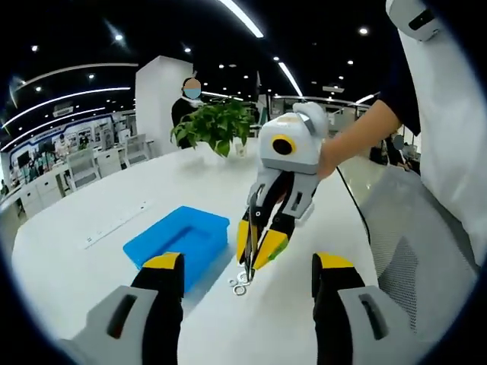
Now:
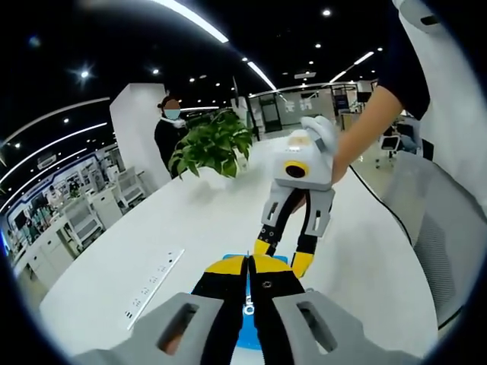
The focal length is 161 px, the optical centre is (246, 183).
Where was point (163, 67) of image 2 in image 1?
[196, 47]
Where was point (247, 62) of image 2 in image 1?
[278, 62]
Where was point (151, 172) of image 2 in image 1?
[160, 143]
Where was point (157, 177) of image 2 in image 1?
[164, 148]
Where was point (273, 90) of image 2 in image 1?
[299, 96]
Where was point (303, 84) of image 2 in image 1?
[330, 98]
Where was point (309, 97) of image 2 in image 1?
[333, 112]
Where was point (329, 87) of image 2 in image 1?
[355, 107]
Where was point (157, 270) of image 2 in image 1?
[128, 212]
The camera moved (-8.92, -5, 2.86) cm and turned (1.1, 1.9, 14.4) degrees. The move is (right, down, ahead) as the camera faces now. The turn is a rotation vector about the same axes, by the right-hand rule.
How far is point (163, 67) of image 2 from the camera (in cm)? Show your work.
Match in image 1: (196, 47)
Lens distortion: too large to triangulate
Estimated depth ≈ 239.7 cm
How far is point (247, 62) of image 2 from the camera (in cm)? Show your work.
Match in image 1: (278, 62)
Lens distortion: too large to triangulate
Estimated depth ≈ 316.2 cm
